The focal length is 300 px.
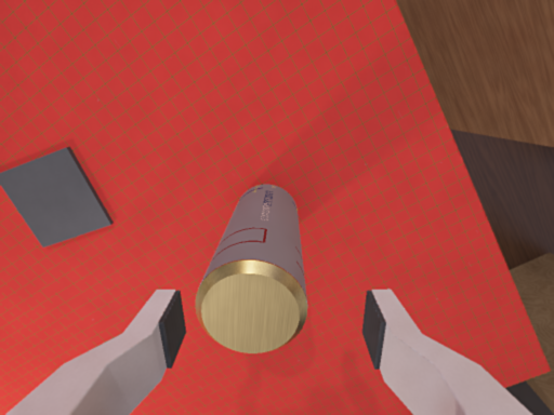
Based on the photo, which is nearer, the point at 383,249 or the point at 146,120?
the point at 146,120

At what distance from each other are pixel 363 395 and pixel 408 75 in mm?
330

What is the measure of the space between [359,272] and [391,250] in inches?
1.41

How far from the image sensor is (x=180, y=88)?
0.751 feet

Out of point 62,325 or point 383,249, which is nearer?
point 383,249

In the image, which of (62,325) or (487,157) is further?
(487,157)

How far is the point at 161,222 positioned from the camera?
0.268 metres

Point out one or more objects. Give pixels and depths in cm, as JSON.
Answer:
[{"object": "tile", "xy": [55, 197], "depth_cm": 25.7}, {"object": "can", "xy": [255, 276], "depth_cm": 12.9}]

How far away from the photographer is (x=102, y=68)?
0.225 metres

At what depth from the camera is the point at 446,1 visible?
28.28 inches

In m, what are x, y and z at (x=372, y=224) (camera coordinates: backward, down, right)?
(-0.263, 0.015, 0.085)

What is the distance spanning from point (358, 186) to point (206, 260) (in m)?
0.155

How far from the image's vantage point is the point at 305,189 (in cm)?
25.4

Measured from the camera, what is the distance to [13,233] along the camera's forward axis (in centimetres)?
27.6

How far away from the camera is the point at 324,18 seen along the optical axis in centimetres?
21.1

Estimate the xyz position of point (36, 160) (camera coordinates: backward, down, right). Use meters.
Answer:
(-0.246, -0.039, -0.200)

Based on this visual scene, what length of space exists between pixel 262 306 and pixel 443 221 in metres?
0.201

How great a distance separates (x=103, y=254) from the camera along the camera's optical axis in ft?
0.921
